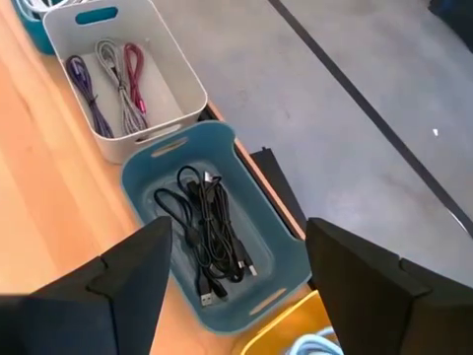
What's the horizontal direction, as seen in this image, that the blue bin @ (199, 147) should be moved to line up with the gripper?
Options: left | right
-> right
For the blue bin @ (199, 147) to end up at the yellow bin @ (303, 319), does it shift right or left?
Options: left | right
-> right
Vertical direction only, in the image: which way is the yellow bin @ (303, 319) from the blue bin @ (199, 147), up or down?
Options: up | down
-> down
